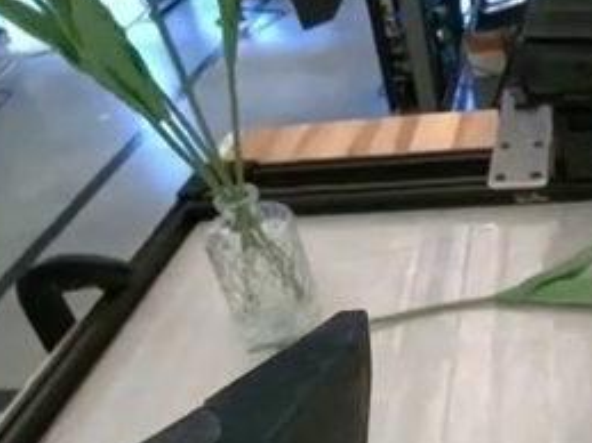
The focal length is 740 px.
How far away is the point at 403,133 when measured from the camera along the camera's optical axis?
761 mm

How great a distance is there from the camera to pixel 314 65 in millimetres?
3253

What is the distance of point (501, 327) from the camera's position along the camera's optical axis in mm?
490

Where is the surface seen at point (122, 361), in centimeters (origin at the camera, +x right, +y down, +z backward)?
(-12.2, 10.2, -57.5)

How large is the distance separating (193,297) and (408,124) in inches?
11.83

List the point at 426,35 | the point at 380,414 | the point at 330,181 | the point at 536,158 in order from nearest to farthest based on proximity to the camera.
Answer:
1. the point at 380,414
2. the point at 536,158
3. the point at 330,181
4. the point at 426,35

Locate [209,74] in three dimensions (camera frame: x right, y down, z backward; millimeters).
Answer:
(-369, -661, -3466)

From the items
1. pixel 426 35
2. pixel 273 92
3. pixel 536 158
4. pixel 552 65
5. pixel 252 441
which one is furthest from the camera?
pixel 273 92

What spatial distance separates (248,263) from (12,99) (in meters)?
3.685

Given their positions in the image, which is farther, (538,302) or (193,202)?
(193,202)

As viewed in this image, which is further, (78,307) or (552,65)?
(78,307)

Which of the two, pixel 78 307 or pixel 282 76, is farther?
pixel 282 76

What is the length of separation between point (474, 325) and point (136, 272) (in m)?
0.289

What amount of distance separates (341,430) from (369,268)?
0.502m

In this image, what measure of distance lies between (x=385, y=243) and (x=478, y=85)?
1.665 m

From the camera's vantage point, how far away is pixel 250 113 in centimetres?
299.5

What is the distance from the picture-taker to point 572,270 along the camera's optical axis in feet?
1.652

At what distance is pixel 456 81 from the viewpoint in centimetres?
210.9

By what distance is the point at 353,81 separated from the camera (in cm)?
300.0

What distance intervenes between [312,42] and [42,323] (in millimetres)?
2991

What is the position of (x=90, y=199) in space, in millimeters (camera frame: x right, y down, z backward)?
(-697, -77, -2793)

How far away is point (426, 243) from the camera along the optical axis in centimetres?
59.5

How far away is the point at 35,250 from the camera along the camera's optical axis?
258.1cm
